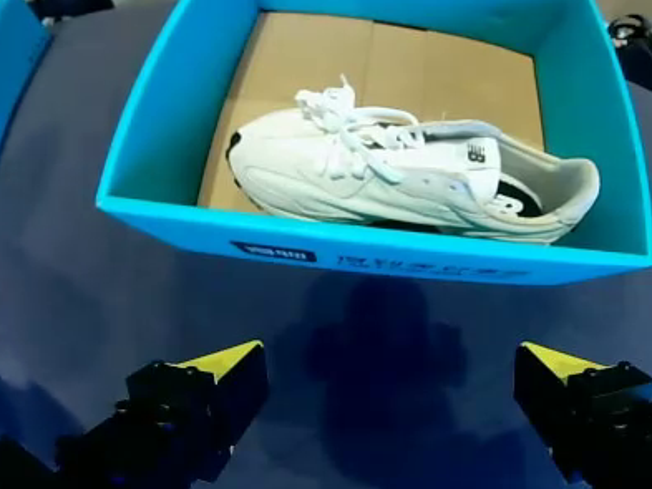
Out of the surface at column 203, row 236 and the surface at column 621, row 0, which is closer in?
the surface at column 203, row 236
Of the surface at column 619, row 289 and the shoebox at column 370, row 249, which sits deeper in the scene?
the surface at column 619, row 289
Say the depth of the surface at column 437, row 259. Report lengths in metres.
0.199 m
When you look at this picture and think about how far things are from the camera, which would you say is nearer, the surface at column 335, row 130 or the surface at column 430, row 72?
the surface at column 335, row 130
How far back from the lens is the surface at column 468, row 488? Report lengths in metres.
0.266 m
